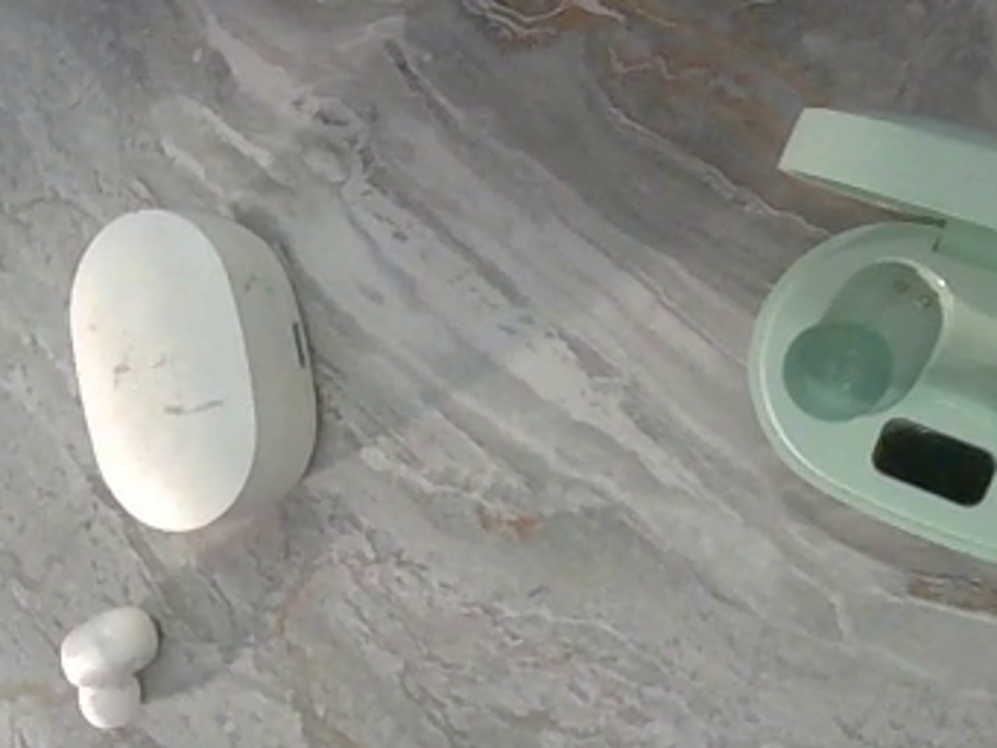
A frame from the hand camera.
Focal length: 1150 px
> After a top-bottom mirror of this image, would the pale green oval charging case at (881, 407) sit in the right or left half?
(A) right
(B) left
A
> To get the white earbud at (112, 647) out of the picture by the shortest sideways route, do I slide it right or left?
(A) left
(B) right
A
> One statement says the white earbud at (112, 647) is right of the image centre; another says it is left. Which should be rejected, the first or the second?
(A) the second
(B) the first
B
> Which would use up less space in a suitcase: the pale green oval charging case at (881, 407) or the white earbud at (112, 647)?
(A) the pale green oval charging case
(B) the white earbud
B
